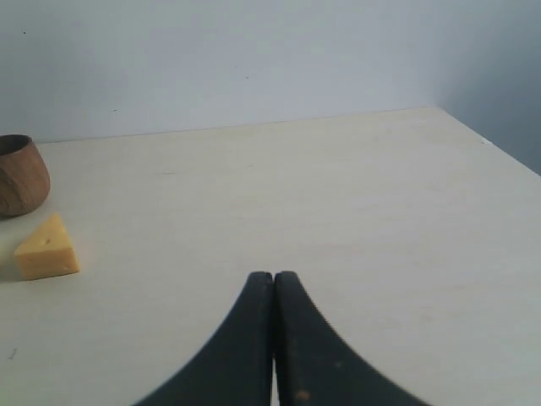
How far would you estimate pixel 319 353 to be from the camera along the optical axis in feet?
0.25

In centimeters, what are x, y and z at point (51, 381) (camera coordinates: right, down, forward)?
(-15.5, 13.8, 29.9)

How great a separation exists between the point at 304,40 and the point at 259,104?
0.399 ft

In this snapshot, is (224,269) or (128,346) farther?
(224,269)

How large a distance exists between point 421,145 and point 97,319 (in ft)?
1.58

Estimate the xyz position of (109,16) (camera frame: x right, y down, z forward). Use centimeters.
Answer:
(-22.1, -23.6, 58.2)

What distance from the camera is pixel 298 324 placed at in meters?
0.09

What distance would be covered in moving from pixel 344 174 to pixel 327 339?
473mm

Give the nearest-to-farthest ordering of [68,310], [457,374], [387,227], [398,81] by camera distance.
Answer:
1. [457,374]
2. [68,310]
3. [387,227]
4. [398,81]

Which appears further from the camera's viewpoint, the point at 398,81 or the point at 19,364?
the point at 398,81

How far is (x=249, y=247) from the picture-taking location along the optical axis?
0.42m

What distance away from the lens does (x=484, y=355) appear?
11.99 inches

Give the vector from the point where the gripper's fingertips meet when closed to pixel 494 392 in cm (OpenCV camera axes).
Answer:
(14.8, 10.3, 15.9)

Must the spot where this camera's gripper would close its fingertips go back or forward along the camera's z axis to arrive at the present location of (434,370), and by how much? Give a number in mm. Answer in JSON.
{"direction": "forward", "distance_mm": 175}

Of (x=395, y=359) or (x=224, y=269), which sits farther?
(x=224, y=269)

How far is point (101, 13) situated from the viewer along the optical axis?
579 mm

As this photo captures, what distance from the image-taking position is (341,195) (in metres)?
0.50

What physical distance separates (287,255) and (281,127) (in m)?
0.32

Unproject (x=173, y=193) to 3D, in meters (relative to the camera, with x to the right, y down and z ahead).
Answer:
(-0.119, 0.008, 0.518)

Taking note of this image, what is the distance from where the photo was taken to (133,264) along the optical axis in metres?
0.41

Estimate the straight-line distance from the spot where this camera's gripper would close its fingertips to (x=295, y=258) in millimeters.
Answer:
287

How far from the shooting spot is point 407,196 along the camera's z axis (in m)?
0.49

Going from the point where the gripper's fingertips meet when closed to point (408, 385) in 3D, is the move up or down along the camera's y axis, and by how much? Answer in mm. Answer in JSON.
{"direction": "down", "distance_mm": 101}

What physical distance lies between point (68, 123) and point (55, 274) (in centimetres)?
33.6

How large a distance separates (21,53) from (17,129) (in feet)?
0.40

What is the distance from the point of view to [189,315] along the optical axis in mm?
346

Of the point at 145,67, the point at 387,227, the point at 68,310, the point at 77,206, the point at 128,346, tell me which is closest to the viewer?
the point at 128,346
